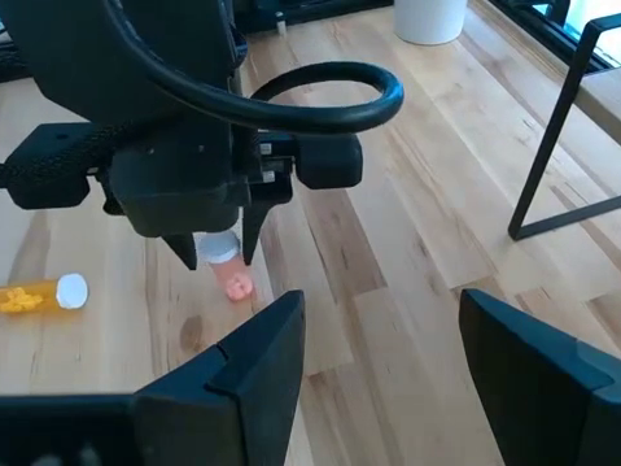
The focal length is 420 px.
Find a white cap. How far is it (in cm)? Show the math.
Location: (71, 290)
Endpoints: (72, 274), (72, 308)
Size in pixels = 308 − 274 = 34 px
Actual size ≈ 2.6 cm
Distance from the camera = focal length × actual size / size in pixels = 420 × 2.6 / 34 = 32.1 cm
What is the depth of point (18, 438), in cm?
3.6
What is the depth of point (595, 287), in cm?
32.3
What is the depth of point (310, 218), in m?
0.377
